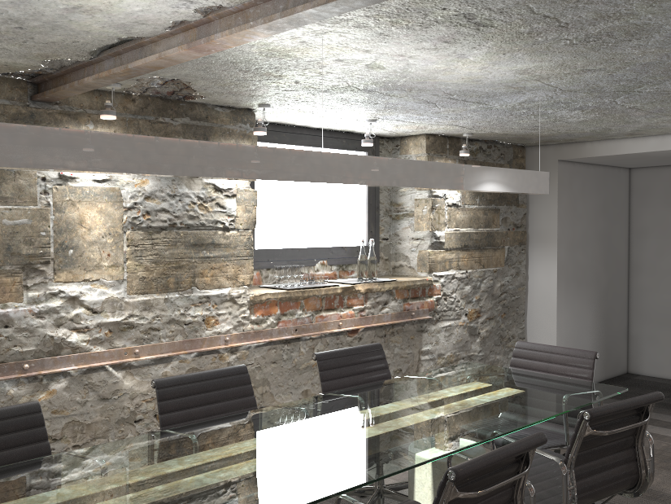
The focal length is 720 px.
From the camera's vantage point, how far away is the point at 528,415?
2903mm

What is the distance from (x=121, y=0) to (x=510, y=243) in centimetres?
455

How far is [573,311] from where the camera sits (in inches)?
250

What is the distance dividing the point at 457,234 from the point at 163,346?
264cm

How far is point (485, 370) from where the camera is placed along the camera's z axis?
3801mm

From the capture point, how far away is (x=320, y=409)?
3.02 metres

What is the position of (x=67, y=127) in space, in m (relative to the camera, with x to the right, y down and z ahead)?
(-1.30, -0.60, 3.49)

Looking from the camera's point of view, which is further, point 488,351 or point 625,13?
point 488,351

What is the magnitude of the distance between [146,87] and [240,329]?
57.5 inches

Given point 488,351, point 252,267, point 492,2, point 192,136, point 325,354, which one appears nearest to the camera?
point 492,2

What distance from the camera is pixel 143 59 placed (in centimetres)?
260

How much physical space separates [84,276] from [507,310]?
3.74 meters

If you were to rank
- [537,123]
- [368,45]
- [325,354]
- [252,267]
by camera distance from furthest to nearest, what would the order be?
[537,123] → [252,267] → [325,354] → [368,45]

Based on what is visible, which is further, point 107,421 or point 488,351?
point 488,351

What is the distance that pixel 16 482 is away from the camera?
217 centimetres

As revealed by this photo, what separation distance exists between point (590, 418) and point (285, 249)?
2.78m

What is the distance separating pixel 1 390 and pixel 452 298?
11.0 feet

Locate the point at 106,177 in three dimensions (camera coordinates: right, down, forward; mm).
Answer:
(-1150, -373, 3634)

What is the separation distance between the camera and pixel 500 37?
2591 mm

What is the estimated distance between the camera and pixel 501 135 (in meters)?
5.51

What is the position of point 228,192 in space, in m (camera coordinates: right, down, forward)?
(-0.61, -0.34, 4.13)

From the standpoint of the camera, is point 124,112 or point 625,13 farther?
point 124,112

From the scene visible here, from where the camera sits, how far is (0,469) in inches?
90.1
